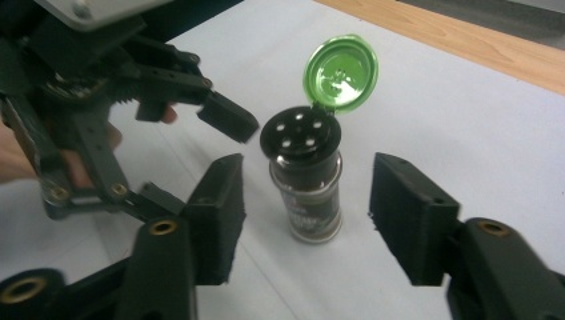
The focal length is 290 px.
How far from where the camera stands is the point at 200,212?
0.07 metres

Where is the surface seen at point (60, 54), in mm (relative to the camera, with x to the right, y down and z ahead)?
(-95, -45, 123)

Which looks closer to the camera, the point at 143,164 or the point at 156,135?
the point at 143,164

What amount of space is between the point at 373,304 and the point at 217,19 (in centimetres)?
43.2

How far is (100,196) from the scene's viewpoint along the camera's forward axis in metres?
0.13

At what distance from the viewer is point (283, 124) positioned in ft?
0.48

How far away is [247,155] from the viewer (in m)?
0.28

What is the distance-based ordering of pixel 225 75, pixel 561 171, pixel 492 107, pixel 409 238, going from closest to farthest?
1. pixel 409 238
2. pixel 561 171
3. pixel 492 107
4. pixel 225 75

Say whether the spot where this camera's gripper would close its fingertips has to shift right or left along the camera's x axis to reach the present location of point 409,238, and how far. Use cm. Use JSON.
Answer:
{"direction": "right", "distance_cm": 2.6}

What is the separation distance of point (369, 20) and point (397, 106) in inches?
7.65

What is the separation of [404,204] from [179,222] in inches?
2.38

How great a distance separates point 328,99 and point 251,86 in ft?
0.65

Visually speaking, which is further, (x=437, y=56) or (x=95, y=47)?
(x=437, y=56)

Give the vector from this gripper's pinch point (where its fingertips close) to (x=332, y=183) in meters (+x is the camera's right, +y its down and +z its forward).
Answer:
(0.019, 0.006, 0.046)

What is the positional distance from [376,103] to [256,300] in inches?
8.30

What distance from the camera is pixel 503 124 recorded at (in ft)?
0.82

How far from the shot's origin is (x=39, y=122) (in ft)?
0.42

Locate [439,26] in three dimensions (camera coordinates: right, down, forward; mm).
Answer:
(207, -177, 380)

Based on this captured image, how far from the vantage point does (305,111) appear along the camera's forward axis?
5.91 inches

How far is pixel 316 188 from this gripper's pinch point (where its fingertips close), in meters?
0.04

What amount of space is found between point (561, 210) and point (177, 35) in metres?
0.50

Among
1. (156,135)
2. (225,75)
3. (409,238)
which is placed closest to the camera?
(409,238)

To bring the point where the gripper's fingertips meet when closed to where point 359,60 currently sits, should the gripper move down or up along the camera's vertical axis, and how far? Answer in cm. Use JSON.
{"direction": "up", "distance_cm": 5.9}

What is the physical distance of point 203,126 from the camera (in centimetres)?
31.2

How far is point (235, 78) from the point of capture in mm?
352

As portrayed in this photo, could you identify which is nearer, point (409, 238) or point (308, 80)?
point (409, 238)

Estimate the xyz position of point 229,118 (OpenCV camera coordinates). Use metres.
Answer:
(-0.038, -0.030, 0.211)
